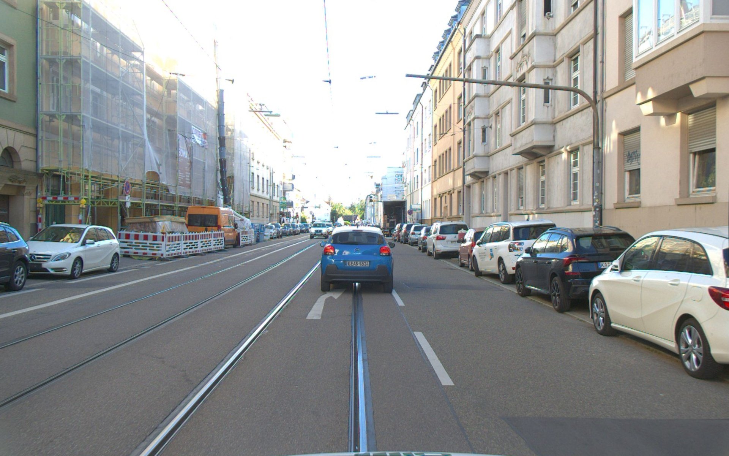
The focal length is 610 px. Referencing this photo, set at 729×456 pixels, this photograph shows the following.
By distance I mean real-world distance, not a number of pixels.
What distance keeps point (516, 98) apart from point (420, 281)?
12227 millimetres

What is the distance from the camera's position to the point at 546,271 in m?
12.0

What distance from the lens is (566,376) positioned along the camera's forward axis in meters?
6.51

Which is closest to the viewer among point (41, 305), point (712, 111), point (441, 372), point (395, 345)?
point (441, 372)

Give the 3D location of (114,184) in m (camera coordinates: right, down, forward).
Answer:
(-12.60, -1.85, 30.21)

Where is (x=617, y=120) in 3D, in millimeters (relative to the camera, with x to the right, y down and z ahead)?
(7383, -2942, 18282)

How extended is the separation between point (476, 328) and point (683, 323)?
328 cm

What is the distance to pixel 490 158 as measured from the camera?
116 feet

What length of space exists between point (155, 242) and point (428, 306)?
18.0 metres

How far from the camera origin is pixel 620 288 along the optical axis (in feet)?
28.5

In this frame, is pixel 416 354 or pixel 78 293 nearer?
pixel 416 354

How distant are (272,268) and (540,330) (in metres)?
14.3

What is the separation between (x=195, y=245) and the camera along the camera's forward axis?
30631mm

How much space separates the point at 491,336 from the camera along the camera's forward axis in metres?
8.82

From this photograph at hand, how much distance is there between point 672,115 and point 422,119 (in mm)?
56157

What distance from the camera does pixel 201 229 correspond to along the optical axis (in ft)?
114

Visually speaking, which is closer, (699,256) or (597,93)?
(699,256)

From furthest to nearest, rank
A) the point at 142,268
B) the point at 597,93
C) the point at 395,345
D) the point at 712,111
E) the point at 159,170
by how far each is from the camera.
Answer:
the point at 159,170, the point at 142,268, the point at 597,93, the point at 712,111, the point at 395,345

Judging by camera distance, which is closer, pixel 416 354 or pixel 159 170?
pixel 416 354

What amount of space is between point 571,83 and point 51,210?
69.4 ft

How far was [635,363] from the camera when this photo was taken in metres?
7.33

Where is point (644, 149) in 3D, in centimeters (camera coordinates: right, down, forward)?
(742, -192, 1659)

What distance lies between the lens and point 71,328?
9.04 m
